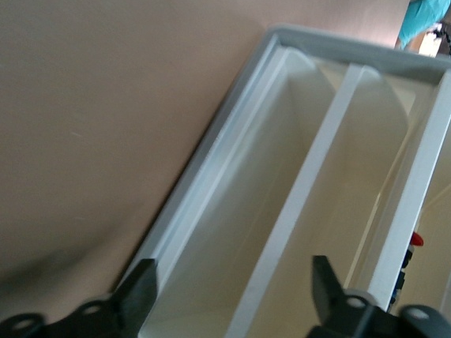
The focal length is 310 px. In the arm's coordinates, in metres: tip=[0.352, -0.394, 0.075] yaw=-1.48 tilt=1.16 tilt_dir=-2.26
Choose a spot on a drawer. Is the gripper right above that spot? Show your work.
Drawer: pixel (236, 219)
Going straight down, the gripper lands at: (127, 203)
Offset right in the picture ~ 0.068 m
Offset up in the picture ~ -0.084 m
Picture right, in the arm's axes = (cos(yaw), sin(yaw)) = (cos(-1.48), sin(-1.48)) = (0.091, -0.996)
Picture up, in the arm's axes = (-sin(yaw), cos(yaw)) = (0.996, 0.091)
Move = offset right * picture right + offset up * picture up = 0.068 * (0.091, -0.996) + (-0.084) * (0.996, 0.091) = (-0.077, -0.075) m
New position = tip + move = (0.352, -0.394) + (-0.077, -0.075) = (0.275, -0.469) m
Length of the move = sqrt((-0.077)**2 + (-0.075)**2) = 0.107 m
Lined up (within 0.02 m)? 0.107 >= 0.02, so no
